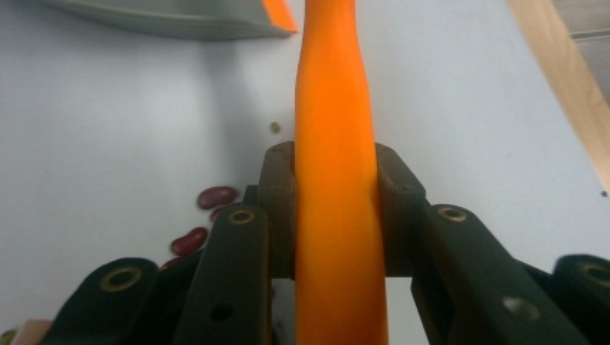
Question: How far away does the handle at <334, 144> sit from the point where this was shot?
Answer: About 0.072 m

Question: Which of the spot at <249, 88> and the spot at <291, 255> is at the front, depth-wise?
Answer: The spot at <291, 255>

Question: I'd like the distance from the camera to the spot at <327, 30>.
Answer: About 0.077 m

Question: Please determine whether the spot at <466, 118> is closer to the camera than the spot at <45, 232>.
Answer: No

